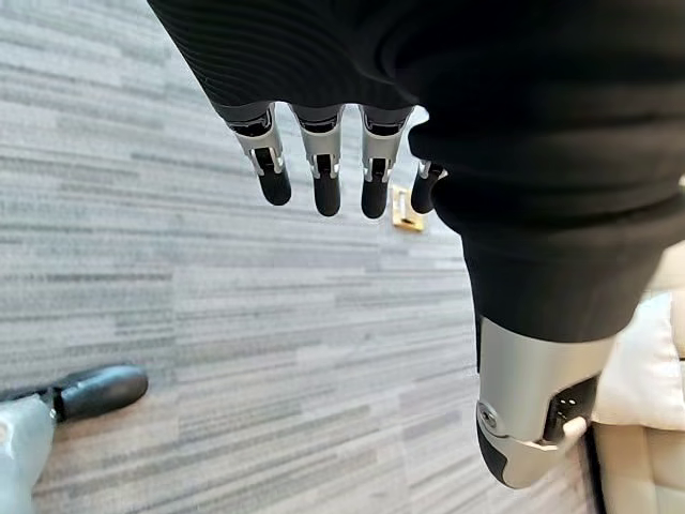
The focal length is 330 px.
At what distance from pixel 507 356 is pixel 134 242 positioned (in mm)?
597

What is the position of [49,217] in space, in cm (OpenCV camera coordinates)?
(-43.3, -8.3, 47.9)

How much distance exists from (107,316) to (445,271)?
764 millimetres

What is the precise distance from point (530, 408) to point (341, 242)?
0.69 m

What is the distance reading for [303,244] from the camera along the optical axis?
0.69 m

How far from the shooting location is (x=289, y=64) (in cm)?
7.3

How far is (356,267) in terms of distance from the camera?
758mm

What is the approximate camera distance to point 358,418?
70.8 centimetres

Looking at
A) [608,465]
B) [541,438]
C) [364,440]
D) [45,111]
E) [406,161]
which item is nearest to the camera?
[541,438]

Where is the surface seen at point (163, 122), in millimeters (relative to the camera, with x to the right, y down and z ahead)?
(-322, -264, 576)

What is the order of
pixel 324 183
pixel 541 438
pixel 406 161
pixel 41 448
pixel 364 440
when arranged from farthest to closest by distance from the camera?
pixel 406 161 → pixel 364 440 → pixel 41 448 → pixel 324 183 → pixel 541 438

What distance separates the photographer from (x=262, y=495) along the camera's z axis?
1.905 ft

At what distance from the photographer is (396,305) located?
81.1 cm

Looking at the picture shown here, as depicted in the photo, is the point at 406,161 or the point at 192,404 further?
the point at 406,161

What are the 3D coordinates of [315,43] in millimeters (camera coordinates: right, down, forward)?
(-7, -45, 65)

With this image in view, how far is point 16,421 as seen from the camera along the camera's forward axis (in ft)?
1.20

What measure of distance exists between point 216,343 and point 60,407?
0.694 ft

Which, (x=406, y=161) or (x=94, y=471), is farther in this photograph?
(x=406, y=161)

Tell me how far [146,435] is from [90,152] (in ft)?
1.45

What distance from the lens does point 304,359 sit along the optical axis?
65.7 centimetres

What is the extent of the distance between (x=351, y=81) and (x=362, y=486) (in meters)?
0.78

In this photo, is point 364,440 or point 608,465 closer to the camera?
point 364,440

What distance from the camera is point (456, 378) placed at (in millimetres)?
895
